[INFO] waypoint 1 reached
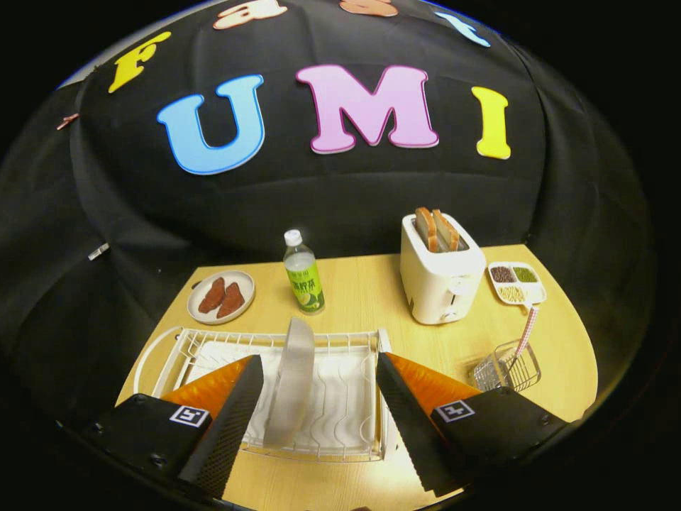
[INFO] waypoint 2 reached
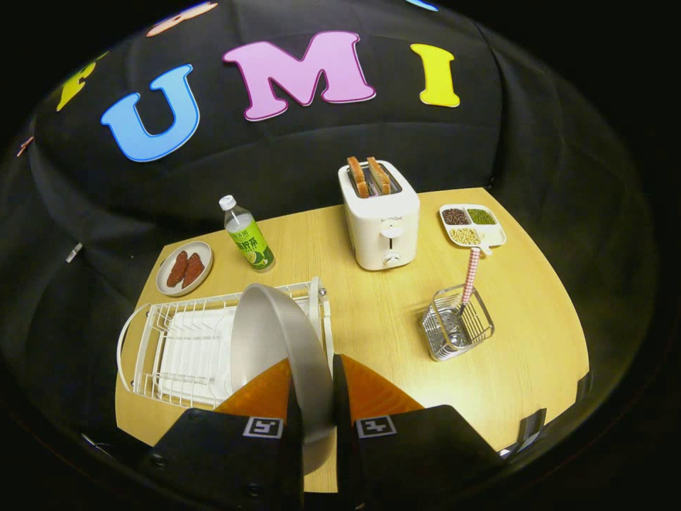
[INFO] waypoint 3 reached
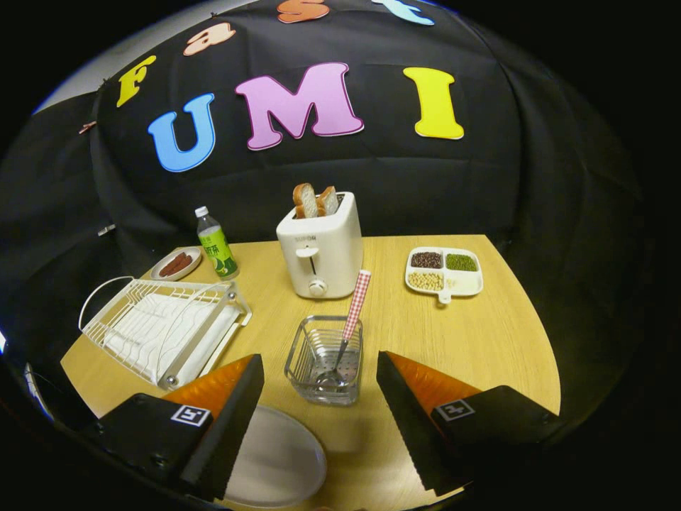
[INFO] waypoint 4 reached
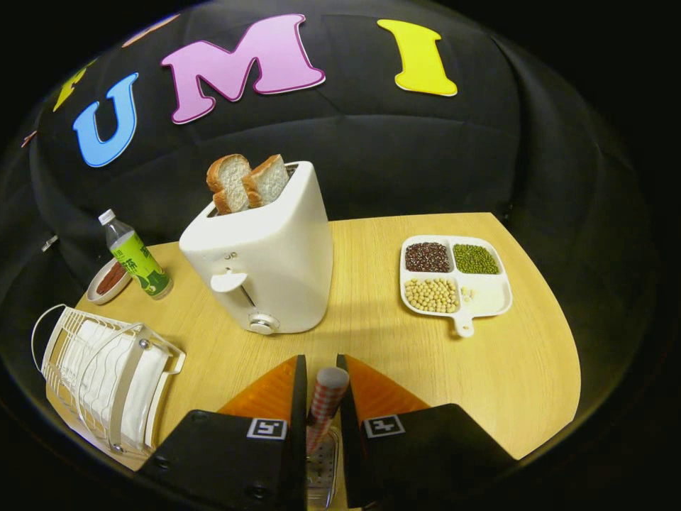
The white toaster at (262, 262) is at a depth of 187 millimeters.
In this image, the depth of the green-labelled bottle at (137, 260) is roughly 286 millimeters.
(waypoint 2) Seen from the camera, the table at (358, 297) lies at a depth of 437 millimeters.
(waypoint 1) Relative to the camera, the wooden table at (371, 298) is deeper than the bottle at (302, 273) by 105 millimeters.
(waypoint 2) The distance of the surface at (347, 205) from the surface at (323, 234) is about 202 millimeters.
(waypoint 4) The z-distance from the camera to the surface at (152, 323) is 295 millimeters.
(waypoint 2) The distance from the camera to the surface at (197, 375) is 332 millimeters.
